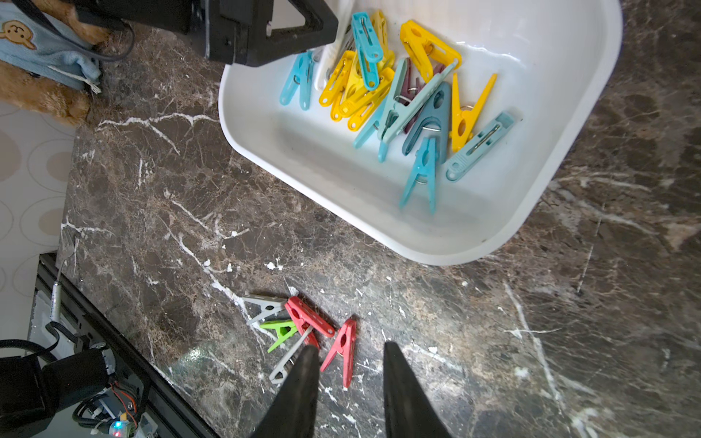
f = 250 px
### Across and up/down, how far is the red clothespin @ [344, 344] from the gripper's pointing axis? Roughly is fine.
Left 1cm and down 11cm

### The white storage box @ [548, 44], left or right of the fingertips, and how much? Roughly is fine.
Right 12cm

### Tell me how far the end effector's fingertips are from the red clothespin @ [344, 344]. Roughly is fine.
14cm

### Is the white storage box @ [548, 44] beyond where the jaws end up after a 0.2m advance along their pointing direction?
No

